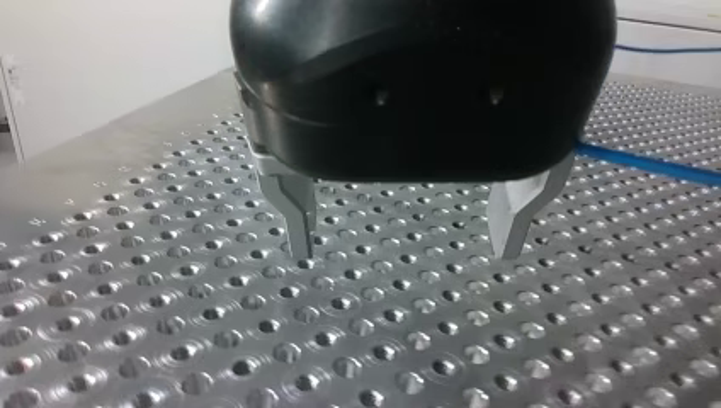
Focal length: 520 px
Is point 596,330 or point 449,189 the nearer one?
point 596,330
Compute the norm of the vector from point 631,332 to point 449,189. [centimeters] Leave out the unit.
12.3
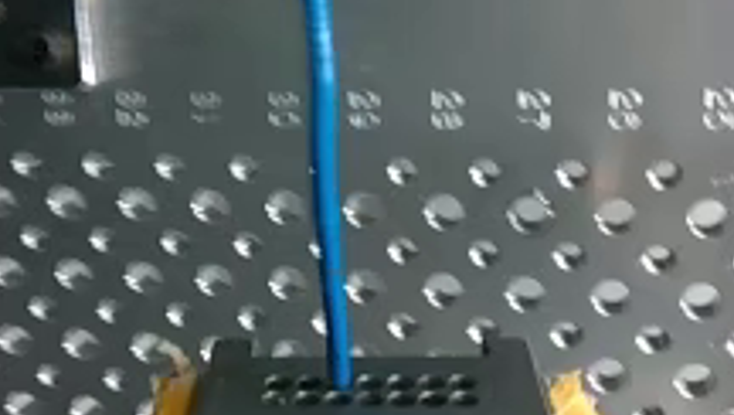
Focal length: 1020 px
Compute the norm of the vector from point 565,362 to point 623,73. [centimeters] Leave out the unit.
7.0
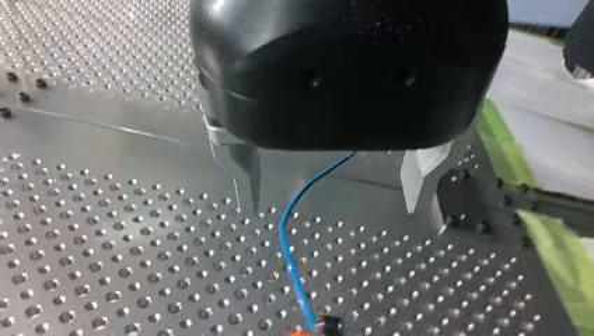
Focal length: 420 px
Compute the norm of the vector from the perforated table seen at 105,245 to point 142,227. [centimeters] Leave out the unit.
2.8
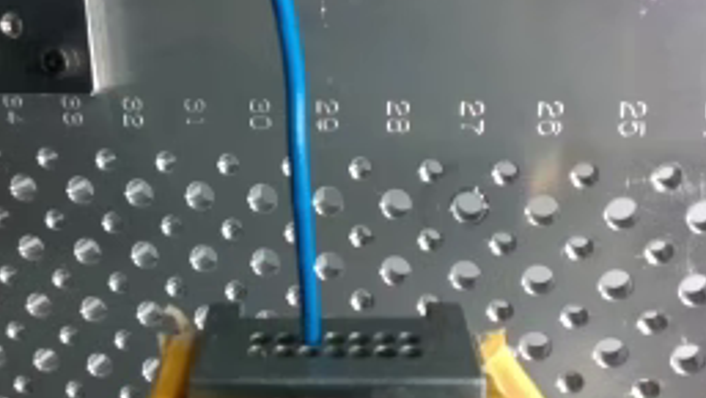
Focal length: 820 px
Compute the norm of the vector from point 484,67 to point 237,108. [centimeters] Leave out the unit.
7.0
